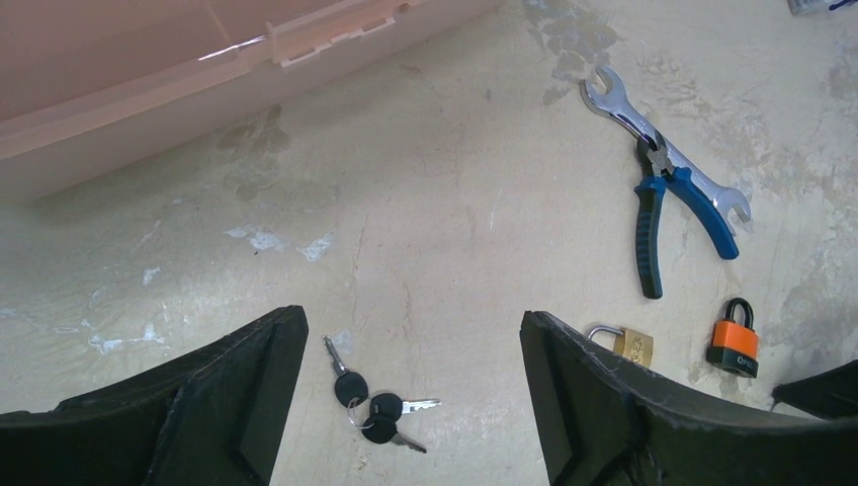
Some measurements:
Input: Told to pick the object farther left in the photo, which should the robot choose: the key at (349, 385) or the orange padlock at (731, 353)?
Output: The key
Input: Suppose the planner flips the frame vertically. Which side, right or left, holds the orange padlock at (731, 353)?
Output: Right
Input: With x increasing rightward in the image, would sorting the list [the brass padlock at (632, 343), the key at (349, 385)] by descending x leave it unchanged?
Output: Yes
